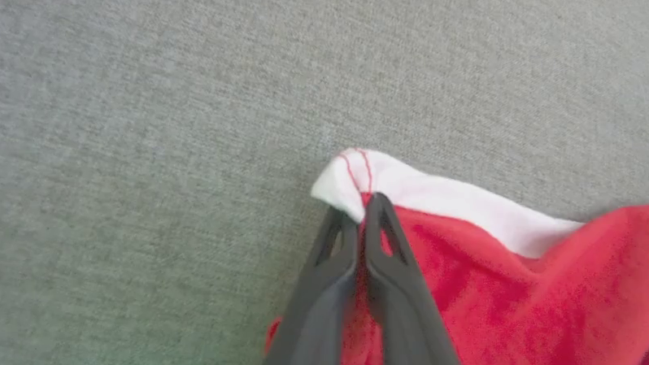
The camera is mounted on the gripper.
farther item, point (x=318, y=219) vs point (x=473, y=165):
point (x=473, y=165)
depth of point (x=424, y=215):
122 millimetres
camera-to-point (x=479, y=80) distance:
156 millimetres
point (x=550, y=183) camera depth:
154 millimetres
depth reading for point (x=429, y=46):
153 millimetres
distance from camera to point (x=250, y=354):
110 millimetres
